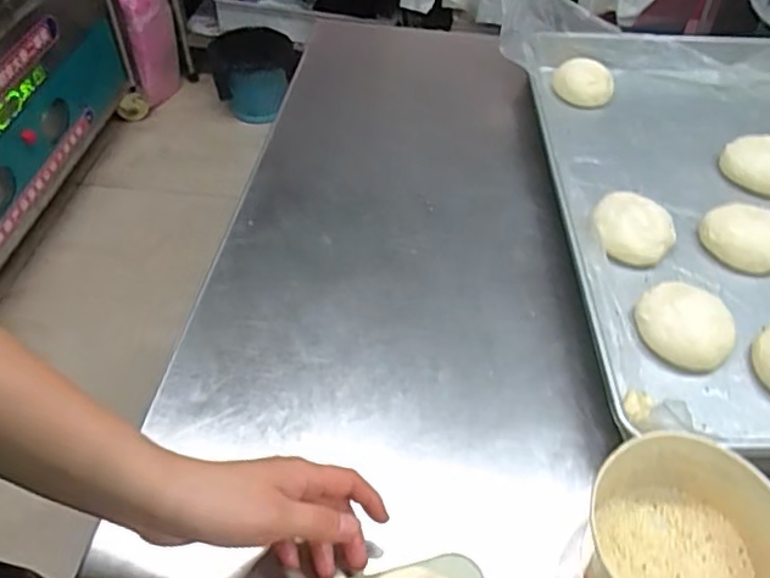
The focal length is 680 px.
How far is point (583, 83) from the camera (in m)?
0.865
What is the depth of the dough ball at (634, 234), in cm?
69.5
